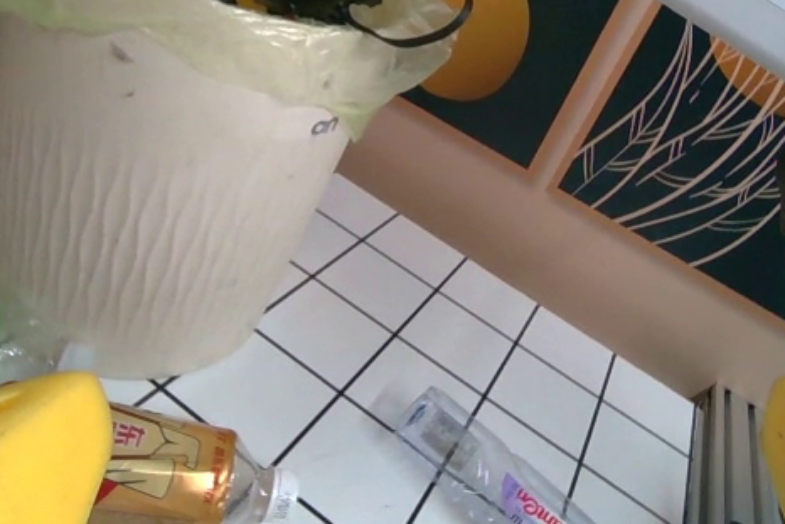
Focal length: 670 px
The bin at (128, 194) doesn't move. Which direction in the frame, up or down, does the amber bottle at (169, 482) have to travel to reach it? up
As seen in the picture, which way should the gripper move horizontally to close the gap between itself and the amber bottle at (169, 482)? left
left or right: which way should the bin at (128, 194) move to be centred horizontally in the shot? right
